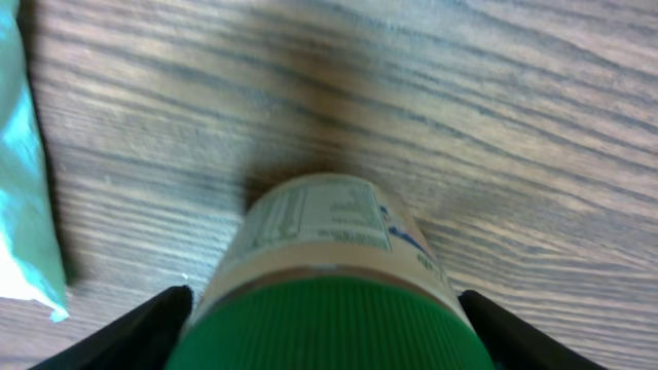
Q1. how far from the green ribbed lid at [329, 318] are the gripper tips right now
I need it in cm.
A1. Approx. 4.5 centimetres.

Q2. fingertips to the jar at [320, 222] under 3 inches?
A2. Yes.

